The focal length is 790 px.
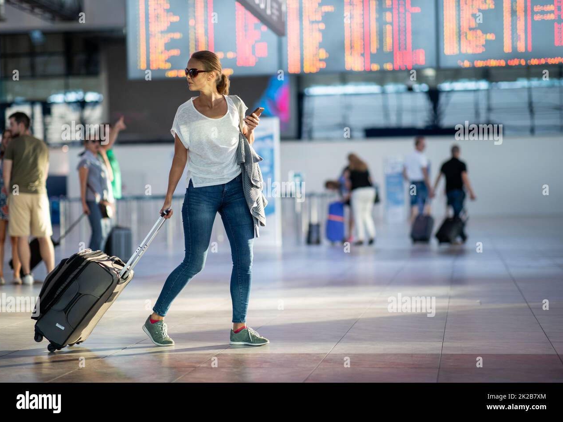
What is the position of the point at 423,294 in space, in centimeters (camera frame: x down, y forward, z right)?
(62, 589, 105)

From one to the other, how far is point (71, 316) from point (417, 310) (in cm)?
228

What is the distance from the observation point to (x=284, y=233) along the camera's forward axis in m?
14.1

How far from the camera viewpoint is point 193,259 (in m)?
3.87

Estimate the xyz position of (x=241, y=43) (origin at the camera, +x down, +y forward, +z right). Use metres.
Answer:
(-2.08, 9.87, -0.50)

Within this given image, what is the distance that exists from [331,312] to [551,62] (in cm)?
565

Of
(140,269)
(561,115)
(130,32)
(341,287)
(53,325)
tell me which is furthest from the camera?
(561,115)

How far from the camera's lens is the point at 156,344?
156 inches

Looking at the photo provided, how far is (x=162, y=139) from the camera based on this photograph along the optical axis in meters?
21.7

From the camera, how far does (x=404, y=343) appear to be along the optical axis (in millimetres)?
3977

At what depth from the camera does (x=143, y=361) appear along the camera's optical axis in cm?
360

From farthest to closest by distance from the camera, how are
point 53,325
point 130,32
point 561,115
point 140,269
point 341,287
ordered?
point 561,115, point 130,32, point 140,269, point 341,287, point 53,325

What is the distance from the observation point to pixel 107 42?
70.0 feet

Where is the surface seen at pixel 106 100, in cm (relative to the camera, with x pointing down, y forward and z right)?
(-297, 2134, -471)

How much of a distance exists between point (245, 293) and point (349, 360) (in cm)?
68

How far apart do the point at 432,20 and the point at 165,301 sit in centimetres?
681

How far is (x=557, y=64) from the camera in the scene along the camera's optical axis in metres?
9.65

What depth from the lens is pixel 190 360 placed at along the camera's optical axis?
360 centimetres

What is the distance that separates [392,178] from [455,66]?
1030cm

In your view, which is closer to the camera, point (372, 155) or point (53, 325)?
point (53, 325)

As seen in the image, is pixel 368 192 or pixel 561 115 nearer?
pixel 368 192

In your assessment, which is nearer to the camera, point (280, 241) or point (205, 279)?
point (205, 279)
